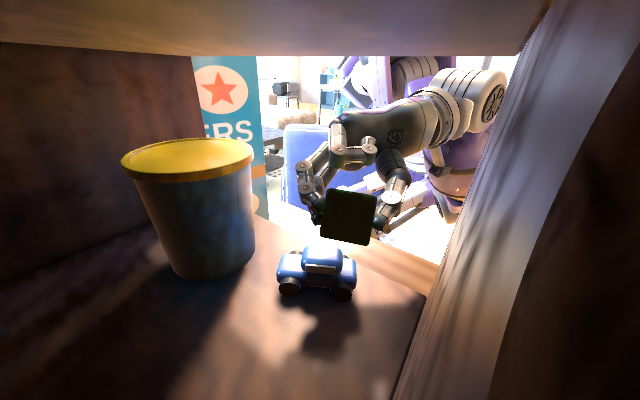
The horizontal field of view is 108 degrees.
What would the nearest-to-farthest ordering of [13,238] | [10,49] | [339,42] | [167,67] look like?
[339,42], [10,49], [13,238], [167,67]

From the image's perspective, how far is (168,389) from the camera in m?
0.180

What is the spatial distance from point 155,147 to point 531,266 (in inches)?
12.77

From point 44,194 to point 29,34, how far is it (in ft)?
0.664

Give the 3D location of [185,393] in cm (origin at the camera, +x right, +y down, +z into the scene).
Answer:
(-10.3, 14.8, 17.9)

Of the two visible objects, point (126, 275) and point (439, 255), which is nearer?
point (126, 275)

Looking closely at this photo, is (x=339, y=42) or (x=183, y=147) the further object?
(x=183, y=147)

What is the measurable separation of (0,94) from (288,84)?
5.208 m

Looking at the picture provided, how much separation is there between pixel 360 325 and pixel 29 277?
379 mm

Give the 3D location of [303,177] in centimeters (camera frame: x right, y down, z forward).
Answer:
(-1.5, -2.0, 20.9)

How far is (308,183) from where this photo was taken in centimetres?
20.1

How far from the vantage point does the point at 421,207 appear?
0.864 m

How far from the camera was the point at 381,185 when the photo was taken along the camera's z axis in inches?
39.73

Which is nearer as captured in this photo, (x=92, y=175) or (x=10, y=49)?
(x=10, y=49)

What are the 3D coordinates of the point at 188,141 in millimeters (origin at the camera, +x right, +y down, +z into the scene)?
(-164, -73, 290)

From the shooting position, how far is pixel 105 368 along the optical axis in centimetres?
19.1

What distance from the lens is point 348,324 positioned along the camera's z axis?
233 millimetres

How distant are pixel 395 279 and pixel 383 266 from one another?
1.99 inches

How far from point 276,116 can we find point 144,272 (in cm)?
267.7

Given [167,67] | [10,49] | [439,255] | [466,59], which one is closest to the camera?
[10,49]

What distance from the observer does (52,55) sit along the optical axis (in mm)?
241

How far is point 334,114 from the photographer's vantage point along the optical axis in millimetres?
3851

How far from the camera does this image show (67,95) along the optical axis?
0.845 ft
